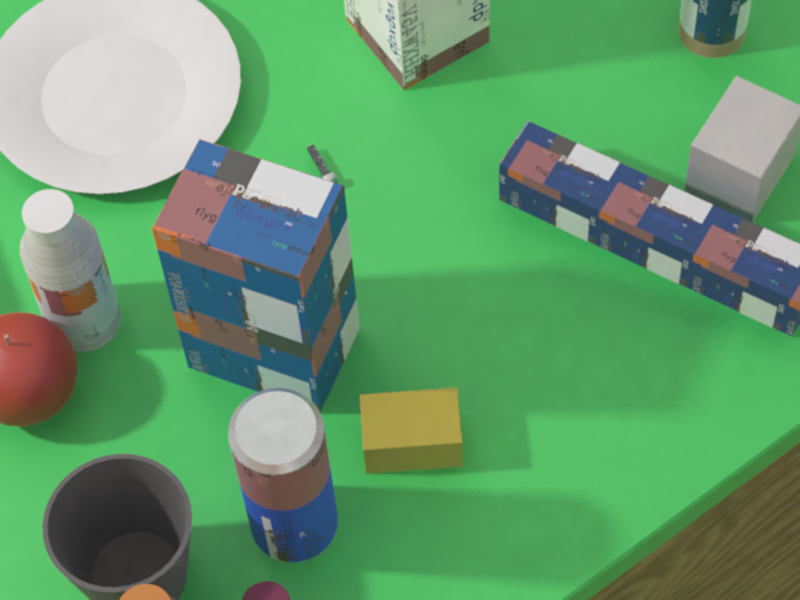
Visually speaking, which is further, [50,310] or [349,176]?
[349,176]

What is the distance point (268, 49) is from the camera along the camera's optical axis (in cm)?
148.2

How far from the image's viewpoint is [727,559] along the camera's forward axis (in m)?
2.120

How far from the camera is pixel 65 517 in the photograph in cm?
125.1

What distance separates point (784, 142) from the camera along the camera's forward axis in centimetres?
136.7

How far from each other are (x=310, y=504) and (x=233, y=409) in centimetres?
13.8

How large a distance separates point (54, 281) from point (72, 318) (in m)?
0.046

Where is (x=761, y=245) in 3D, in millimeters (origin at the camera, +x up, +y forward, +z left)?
(34, 1340, -224)

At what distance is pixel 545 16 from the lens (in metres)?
1.488

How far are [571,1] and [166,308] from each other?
0.358 meters

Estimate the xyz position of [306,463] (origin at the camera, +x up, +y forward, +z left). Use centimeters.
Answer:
(-9.0, 118.5, 5.1)

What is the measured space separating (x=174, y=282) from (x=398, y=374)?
170mm

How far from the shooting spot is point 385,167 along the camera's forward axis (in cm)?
143.2

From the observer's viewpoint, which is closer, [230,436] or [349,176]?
[230,436]

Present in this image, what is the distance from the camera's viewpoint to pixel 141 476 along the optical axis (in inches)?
49.49

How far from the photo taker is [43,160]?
142.9cm

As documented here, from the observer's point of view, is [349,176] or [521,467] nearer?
[521,467]

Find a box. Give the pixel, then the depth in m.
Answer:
(259,272), 1.210 m
